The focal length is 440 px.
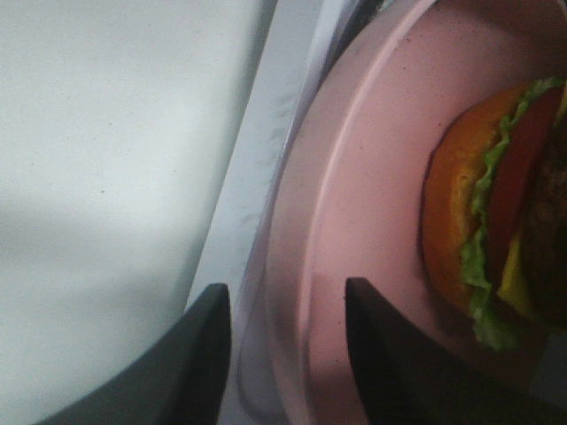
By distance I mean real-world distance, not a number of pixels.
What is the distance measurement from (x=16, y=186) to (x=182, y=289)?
2.83 inches

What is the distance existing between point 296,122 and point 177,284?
0.269ft

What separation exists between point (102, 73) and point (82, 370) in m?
0.10

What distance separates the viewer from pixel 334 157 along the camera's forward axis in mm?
112

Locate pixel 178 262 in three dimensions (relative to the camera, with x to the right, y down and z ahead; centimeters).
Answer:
(-4.1, 2.6, 17.4)

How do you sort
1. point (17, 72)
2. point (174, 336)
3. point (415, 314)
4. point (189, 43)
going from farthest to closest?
point (415, 314), point (189, 43), point (17, 72), point (174, 336)

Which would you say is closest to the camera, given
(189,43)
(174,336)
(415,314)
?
(174,336)

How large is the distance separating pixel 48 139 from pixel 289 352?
0.10 m

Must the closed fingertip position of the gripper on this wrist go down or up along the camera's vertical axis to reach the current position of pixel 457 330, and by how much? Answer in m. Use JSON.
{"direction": "down", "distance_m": 0.036}

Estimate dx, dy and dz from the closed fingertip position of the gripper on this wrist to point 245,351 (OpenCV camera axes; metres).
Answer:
(-0.013, 0.020, 0.027)

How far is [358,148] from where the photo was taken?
0.569 ft

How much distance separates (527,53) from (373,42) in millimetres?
119

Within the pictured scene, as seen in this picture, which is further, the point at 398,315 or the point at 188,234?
the point at 188,234

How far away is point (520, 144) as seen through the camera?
0.18 m

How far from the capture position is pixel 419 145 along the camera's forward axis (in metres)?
0.20

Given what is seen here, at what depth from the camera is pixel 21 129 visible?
0.434ft

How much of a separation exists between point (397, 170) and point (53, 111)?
0.433ft

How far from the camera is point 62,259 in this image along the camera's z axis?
145mm

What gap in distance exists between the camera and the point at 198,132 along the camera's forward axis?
17.2 cm

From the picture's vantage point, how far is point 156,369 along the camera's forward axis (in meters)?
0.08

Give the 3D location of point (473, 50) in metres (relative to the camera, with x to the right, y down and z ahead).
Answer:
(0.082, -0.063, 0.193)

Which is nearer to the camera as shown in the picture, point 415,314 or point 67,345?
point 67,345

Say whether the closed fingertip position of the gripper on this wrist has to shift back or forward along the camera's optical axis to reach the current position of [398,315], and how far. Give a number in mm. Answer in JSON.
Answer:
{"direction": "back", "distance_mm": 22}

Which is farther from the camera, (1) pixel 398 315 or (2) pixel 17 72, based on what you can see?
(2) pixel 17 72

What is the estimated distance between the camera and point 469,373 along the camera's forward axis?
0.08 meters

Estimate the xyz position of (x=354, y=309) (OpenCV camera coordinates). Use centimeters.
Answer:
(1.8, 2.9, 11.3)

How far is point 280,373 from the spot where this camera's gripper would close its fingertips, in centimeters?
2.2
